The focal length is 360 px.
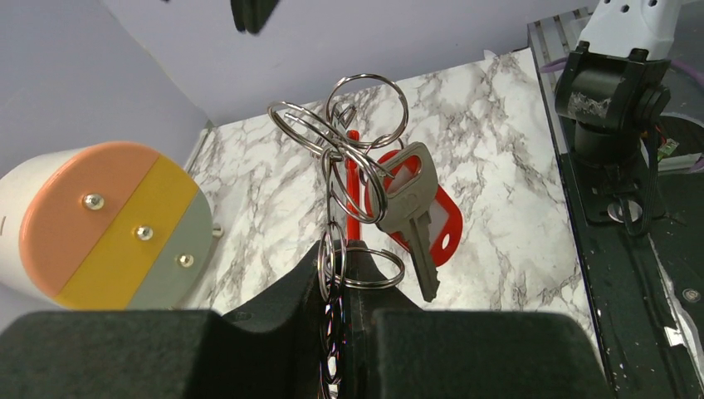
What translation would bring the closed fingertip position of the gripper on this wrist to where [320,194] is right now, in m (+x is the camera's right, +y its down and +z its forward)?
(-0.049, -0.035, 0.440)

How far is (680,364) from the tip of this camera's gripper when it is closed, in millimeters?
339

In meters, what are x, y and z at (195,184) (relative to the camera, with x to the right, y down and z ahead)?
(-0.251, -0.030, 0.562)

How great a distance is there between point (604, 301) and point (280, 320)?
1.265ft

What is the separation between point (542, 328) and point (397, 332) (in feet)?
0.044

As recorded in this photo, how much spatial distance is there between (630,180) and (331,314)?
1.425 ft

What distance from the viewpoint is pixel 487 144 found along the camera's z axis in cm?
51.5

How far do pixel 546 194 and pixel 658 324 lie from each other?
6.72 inches

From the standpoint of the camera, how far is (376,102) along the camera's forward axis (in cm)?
67.4

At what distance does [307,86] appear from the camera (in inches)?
31.18

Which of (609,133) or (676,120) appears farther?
(676,120)

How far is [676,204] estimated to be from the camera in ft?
1.209

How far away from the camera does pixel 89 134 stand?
2.091ft

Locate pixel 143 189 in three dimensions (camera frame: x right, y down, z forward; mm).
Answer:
(-289, -21, 487)

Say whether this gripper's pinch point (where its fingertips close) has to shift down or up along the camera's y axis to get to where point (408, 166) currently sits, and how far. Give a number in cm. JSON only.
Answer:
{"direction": "up", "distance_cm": 2.9}

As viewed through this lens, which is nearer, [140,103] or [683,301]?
[683,301]

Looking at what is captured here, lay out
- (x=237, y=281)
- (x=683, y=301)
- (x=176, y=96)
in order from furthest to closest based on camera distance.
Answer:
(x=176, y=96), (x=237, y=281), (x=683, y=301)

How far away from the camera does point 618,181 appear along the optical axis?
1.314 ft

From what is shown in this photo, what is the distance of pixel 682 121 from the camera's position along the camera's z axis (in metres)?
0.419

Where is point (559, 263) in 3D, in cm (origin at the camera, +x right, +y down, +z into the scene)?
(22.0, 6.4, 38.4)

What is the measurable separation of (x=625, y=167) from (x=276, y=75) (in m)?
0.655

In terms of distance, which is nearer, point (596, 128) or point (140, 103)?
point (596, 128)

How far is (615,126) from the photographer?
337mm

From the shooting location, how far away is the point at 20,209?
0.398 meters

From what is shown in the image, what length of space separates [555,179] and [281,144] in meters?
0.489

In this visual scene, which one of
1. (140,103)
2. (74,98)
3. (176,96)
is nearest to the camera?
(74,98)

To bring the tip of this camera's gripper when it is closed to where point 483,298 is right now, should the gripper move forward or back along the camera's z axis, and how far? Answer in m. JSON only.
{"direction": "forward", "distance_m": 0.244}
